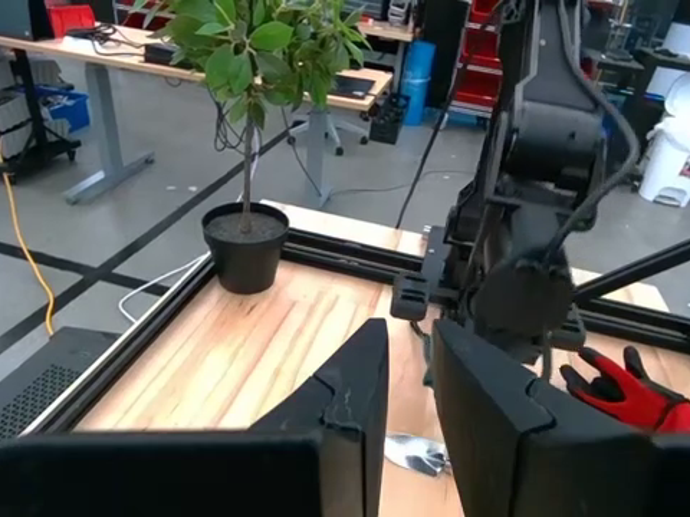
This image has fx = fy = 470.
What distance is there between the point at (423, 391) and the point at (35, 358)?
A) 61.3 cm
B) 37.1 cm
A) 61.3 cm

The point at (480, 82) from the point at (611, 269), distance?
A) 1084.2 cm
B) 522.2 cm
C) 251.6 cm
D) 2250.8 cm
C) 251.6 cm

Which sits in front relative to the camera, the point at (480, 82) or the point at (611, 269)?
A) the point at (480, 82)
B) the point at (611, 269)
B) the point at (611, 269)

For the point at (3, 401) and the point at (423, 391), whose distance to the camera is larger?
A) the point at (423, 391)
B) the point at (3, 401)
B) the point at (3, 401)

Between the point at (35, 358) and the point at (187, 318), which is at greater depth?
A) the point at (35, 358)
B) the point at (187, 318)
A) the point at (35, 358)

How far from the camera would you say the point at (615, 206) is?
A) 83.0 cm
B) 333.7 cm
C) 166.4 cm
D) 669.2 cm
B) 333.7 cm

